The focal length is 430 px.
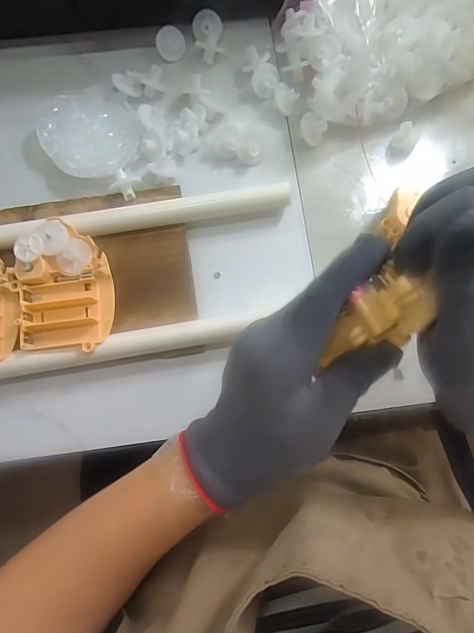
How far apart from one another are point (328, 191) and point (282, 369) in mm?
241

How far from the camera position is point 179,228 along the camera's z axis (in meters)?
0.371

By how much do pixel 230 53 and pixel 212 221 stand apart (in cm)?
16.4

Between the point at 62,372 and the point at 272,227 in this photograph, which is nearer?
the point at 62,372

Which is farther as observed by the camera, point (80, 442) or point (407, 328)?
point (80, 442)

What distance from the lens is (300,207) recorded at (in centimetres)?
37.9

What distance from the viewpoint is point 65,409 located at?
0.343m

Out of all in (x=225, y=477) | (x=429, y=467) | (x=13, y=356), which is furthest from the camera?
(x=429, y=467)

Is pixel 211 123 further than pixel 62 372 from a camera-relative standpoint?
Yes

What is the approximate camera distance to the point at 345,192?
0.388 meters

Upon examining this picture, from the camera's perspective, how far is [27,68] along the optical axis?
16.01 inches

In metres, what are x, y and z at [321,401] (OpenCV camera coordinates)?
(0.043, 0.043, 0.217)

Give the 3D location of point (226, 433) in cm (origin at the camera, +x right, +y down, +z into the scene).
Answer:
(-0.6, 6.2, 22.8)

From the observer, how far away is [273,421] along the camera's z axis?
0.209 metres

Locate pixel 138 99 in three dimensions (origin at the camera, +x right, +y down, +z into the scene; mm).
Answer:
(-90, -199, 392)

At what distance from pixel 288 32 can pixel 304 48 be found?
22 mm

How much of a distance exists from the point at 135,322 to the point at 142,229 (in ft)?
0.270

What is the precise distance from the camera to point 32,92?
39.8 centimetres

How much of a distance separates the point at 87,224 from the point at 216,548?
0.839ft

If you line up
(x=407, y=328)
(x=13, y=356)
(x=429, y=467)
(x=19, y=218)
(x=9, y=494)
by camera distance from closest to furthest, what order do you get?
(x=407, y=328) → (x=13, y=356) → (x=19, y=218) → (x=429, y=467) → (x=9, y=494)

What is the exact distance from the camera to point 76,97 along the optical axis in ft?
1.277

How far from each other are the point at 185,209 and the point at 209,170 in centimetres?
4.8

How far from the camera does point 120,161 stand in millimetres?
381
